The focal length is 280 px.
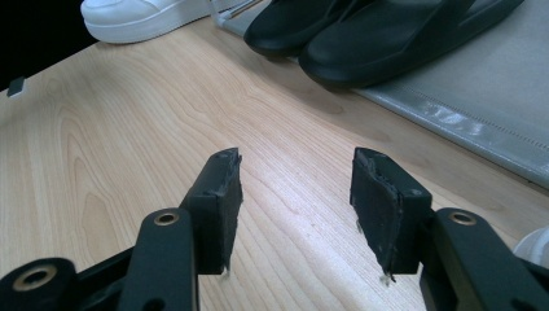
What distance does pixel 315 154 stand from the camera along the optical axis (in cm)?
23.0

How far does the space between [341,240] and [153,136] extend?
0.210 meters

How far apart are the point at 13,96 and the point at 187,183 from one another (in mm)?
367

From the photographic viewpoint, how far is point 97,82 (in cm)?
38.2

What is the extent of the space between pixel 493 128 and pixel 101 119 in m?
0.381

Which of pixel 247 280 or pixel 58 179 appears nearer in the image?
pixel 247 280

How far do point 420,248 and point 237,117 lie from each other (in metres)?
0.226

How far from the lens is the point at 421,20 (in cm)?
24.6

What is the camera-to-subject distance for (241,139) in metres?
0.258

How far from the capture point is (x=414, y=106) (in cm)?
23.0

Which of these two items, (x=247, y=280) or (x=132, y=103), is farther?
(x=132, y=103)

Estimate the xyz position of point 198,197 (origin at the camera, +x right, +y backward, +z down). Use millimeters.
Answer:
(-19, -73, 11)

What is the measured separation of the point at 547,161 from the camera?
0.180 m

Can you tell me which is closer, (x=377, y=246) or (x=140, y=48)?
(x=377, y=246)

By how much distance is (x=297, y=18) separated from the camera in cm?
29.5

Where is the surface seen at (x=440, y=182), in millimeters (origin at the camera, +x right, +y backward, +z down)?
(115, -192, 18)

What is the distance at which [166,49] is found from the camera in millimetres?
398

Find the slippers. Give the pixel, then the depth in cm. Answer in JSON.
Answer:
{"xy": [363, 39], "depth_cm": 24.8}
